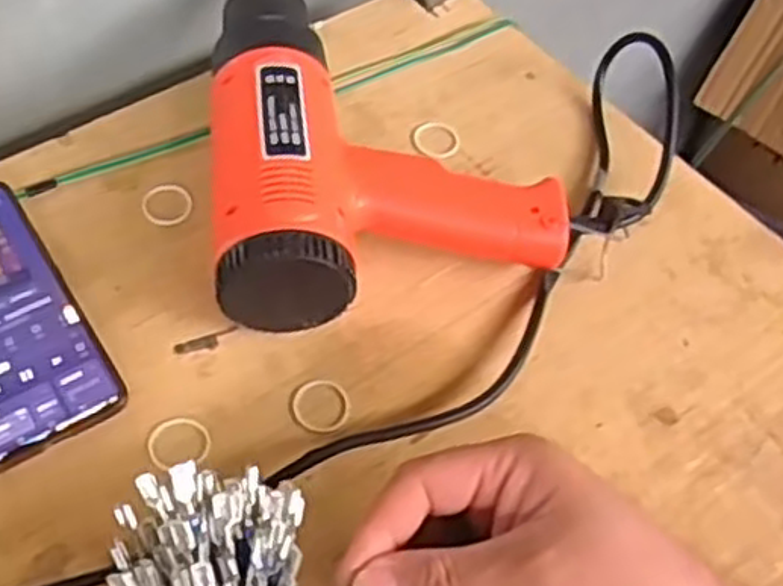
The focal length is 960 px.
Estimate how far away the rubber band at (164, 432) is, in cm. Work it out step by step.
Opposite edges: (144, 442), (212, 442)
Physical size ≈ 3.3 cm
Size in the image = 212 - 144 = 68 px
Distance from the camera = focal length × physical size / size in the image = 960 × 3.3 / 68 = 46.6 cm
